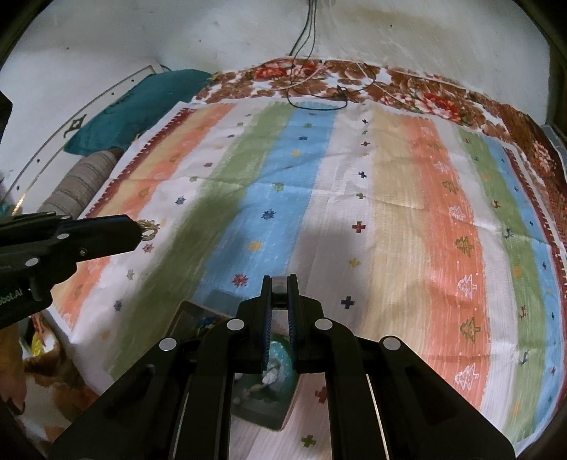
Query: Depth to the teal pillow near <141, 106>, please. (in cm)
Result: 60.5 cm.
Query: Compare the depth of the spot at pixel <268, 156> and the spot at pixel <325, 243>. Which is farther?
Result: Looks like the spot at pixel <268, 156>.
Query: please estimate depth for the spot at pixel <158, 214>
(in cm)
Result: About 37.7 cm from the camera.
Query: Tell me how far into the scene the spot at pixel <149, 265> sits, measured from the camera. (in cm)
Result: Close to 30.5 cm.
Query: Is the spot at pixel <311, 98> farther from the camera than the spot at pixel <318, 125>, or is it the other way around?
Result: The spot at pixel <311, 98> is more distant.
Query: The spot at pixel <363, 351>: less than 3 cm from camera?
Result: no
